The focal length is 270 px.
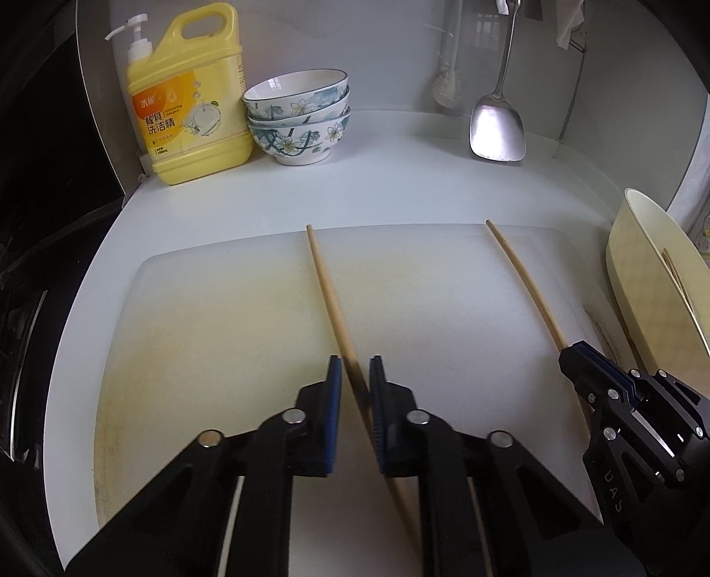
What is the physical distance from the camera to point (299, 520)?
0.283ft

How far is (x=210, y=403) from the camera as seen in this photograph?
0.384 feet

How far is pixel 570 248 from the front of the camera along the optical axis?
7.79 inches

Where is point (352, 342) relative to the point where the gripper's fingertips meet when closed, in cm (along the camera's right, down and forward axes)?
(-0.1, -1.1, 0.7)

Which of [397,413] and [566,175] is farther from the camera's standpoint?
[566,175]

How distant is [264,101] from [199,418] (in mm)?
258

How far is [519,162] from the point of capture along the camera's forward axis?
330mm

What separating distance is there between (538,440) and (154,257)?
0.296 metres

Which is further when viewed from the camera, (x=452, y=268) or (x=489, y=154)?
(x=489, y=154)

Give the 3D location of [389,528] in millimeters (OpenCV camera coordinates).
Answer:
(15, 99, 84)

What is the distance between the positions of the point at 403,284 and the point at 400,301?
13mm

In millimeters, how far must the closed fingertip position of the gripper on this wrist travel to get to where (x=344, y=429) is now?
31

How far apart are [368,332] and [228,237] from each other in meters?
0.148

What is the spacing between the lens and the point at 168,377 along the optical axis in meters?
0.123

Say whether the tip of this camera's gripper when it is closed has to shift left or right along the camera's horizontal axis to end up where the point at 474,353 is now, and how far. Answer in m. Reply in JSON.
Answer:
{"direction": "right", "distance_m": 0.065}

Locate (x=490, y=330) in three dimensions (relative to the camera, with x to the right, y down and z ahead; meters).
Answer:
(0.079, 0.020, 0.144)

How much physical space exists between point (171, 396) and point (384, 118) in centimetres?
39.6

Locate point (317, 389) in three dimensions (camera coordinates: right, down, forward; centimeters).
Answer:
(-1.4, 3.5, 9.7)

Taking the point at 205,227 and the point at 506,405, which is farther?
the point at 205,227

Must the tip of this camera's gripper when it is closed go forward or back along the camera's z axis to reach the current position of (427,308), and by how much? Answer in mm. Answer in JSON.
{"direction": "forward", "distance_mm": 21}

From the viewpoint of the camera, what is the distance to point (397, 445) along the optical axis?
0.070m

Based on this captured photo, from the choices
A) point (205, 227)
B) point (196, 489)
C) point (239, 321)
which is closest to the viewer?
point (196, 489)

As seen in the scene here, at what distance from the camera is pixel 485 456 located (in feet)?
0.201

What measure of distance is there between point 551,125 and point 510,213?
1.073ft

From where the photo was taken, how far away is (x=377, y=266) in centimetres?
17.0

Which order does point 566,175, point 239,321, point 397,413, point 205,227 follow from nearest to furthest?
point 397,413 → point 239,321 → point 205,227 → point 566,175

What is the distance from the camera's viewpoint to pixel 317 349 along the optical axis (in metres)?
0.136
